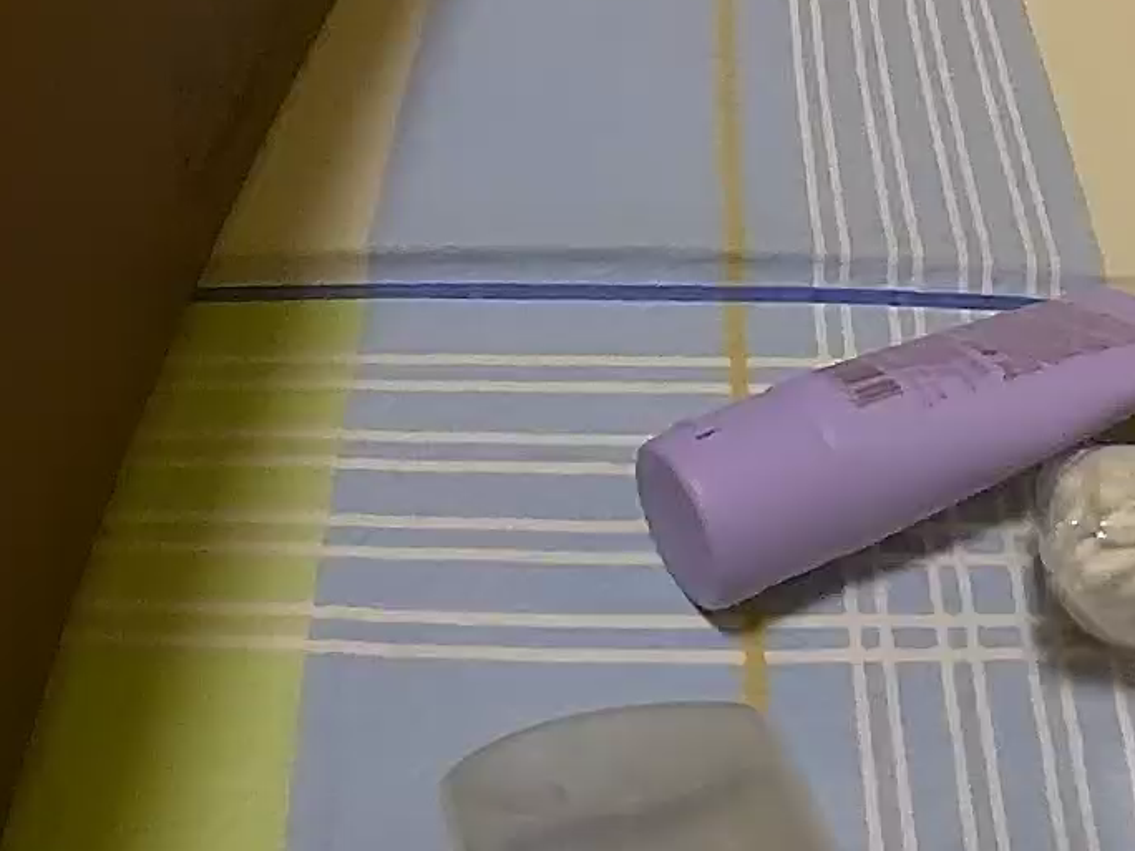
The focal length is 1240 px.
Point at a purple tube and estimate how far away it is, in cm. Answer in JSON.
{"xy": [797, 476], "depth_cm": 18.0}
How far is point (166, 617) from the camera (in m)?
0.19
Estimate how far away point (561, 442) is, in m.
0.21
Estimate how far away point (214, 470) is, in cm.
20.1
